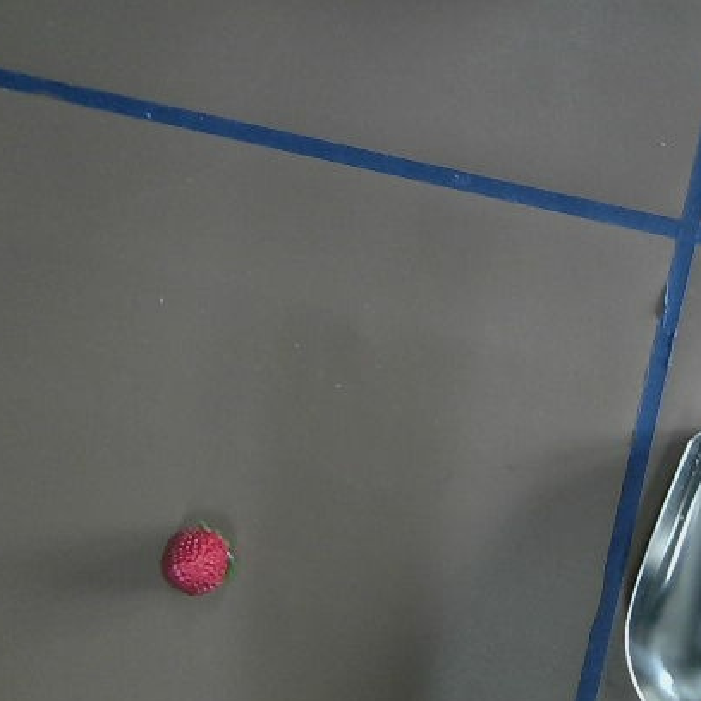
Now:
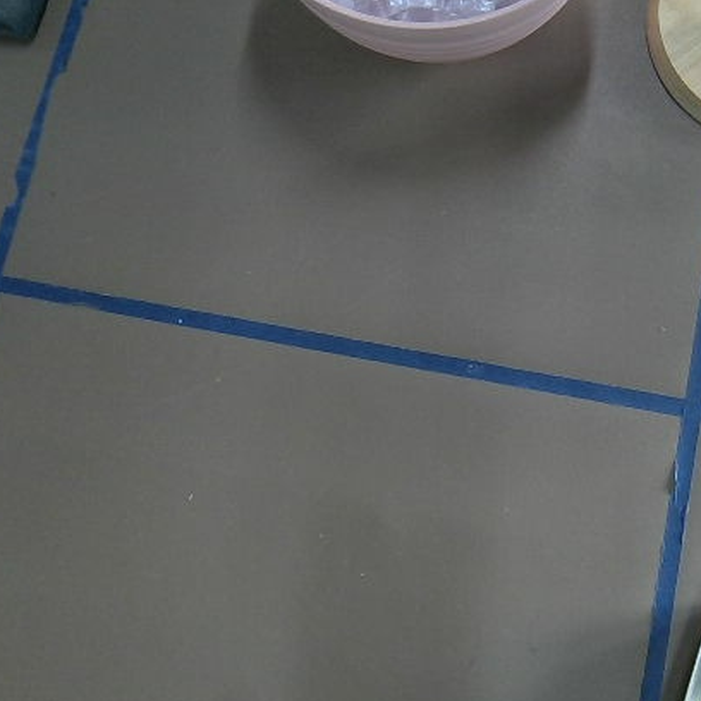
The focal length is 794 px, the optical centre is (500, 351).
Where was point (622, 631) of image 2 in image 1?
[601, 452]
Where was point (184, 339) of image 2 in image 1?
[153, 135]
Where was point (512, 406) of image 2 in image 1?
[499, 220]
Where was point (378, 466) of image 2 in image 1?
[356, 277]
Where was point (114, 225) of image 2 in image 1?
[76, 9]
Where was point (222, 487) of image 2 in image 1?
[193, 291]
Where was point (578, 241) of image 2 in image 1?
[577, 46]
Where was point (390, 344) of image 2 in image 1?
[372, 149]
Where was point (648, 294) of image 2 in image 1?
[649, 107]
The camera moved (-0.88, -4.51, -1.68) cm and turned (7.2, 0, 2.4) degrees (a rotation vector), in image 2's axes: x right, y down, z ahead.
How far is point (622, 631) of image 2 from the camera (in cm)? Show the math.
Same point in image 1: (601, 452)
Lens distortion: small
Corrected for the turn = (601, 452) rotated by (-7.2, 0, -2.4) degrees = (610, 551)
Shift in y = 551 - 631 = -80 px
Pixels from centre = 551 - 351 = 200 px
Depth = (focal length × move down - pixels from centre × move ahead) / shift = (794 × (-4.51) - 200 × (-1.68)) / (-80) = (-3580.94 - (-336)) / (-80) = -3244.94 / (-80) = 40.6 cm
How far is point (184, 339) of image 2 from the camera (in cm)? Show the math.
Same point in image 1: (153, 135)
Lens distortion: small
Corrected for the turn = (153, 135) rotated by (-7.2, 0, -2.4) degrees = (155, 253)
Shift in y = 253 - 339 = -86 px
Pixels from centre = 253 - 351 = -98 px
Depth = (focal length × move down - pixels from centre × move ahead) / shift = (794 × (-4.51) - (-98) × (-1.68)) / (-86) = (-3580.94 - 164.64) / (-86) = -3745.58 / (-86) = 43.6 cm
